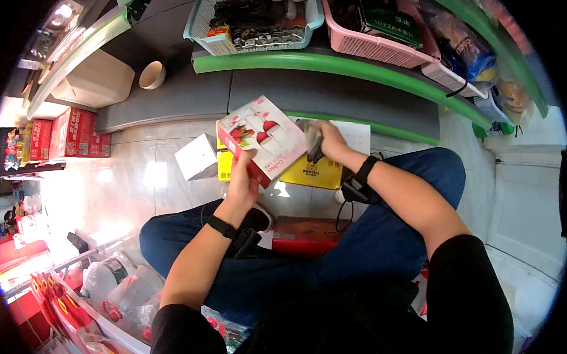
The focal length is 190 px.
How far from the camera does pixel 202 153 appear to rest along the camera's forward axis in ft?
2.023

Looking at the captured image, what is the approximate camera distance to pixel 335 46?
1.029ft

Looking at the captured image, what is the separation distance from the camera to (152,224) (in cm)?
38.0

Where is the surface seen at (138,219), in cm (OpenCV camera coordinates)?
(-90.2, 24.1, 92.5)

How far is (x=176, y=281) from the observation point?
0.897 feet

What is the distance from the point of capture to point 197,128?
2.917ft

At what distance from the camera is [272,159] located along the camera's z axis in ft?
1.398

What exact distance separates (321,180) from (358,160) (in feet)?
0.587

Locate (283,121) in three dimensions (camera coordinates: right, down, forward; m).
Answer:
(0.001, -0.141, 0.477)

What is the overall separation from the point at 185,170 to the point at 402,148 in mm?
958

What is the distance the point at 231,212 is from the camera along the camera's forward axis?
15.00 inches

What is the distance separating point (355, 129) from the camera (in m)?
0.596

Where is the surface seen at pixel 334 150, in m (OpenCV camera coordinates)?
(0.120, -0.064, 0.446)

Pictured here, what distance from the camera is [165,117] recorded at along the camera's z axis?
764 millimetres

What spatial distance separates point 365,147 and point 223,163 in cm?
46.9
